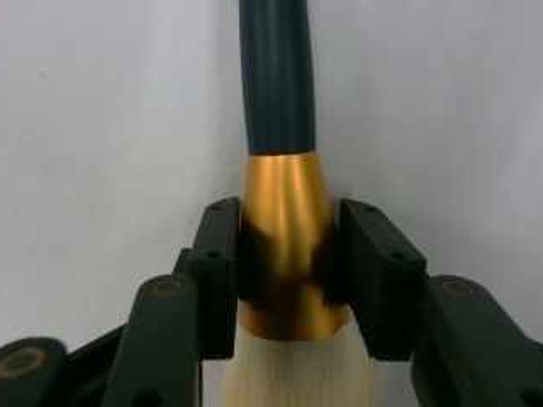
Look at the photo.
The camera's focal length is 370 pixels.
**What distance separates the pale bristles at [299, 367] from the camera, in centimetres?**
I'd estimate 7.9 cm.

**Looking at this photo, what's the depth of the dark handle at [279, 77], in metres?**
0.076 m from the camera.

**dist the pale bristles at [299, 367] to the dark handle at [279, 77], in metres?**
My estimate is 0.062 m.

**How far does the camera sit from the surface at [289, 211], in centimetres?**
The camera is 7.9 cm from the surface at [289, 211].

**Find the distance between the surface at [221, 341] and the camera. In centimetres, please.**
Somewhere near 7.2 cm.

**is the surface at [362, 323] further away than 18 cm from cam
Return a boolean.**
false

